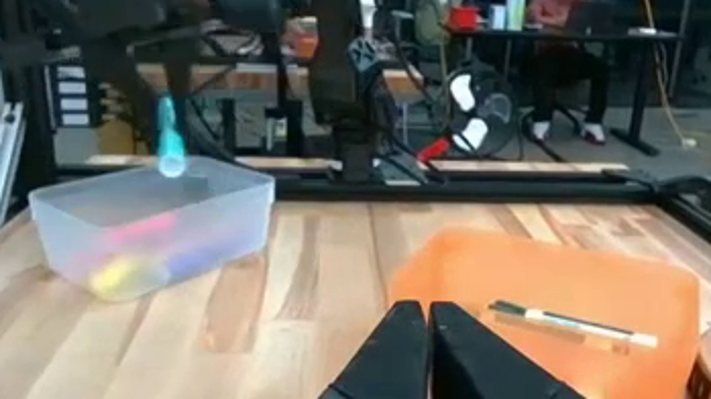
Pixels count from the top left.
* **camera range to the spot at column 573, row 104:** 4219 mm.
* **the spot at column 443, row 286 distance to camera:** 500 mm.
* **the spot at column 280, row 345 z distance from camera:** 469 mm.
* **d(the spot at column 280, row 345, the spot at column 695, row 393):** 275 mm.
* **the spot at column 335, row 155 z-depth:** 785 mm.
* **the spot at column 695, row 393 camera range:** 403 mm.
